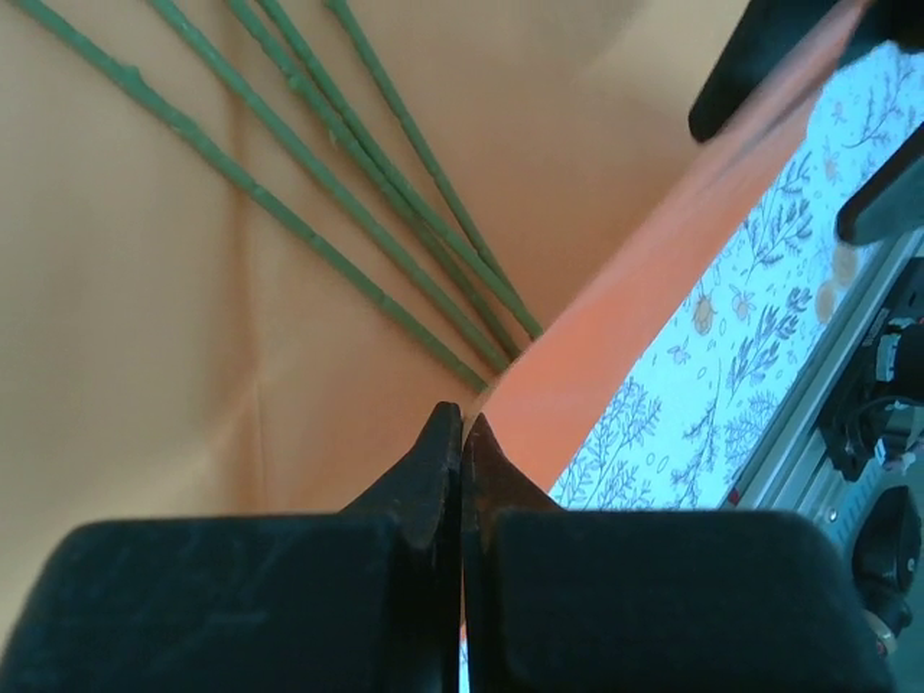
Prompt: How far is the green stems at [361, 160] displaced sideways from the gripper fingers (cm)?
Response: 3.4 centimetres left.

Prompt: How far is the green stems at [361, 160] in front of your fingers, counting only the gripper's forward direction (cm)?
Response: 8.8 centimetres.

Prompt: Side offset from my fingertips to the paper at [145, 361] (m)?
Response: 0.090 metres left.

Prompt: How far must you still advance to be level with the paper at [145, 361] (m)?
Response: 0.017 metres.

